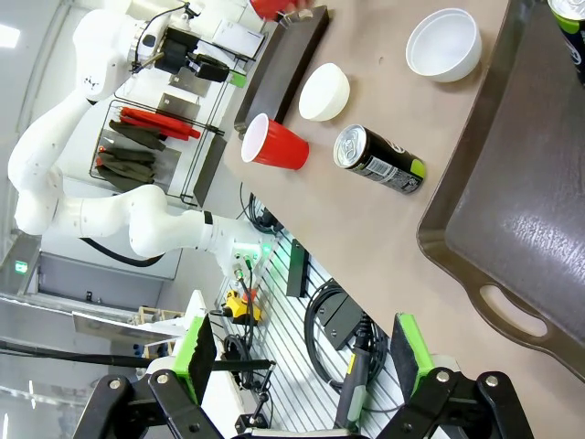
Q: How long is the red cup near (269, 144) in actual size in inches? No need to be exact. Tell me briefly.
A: About 5 inches, I think.
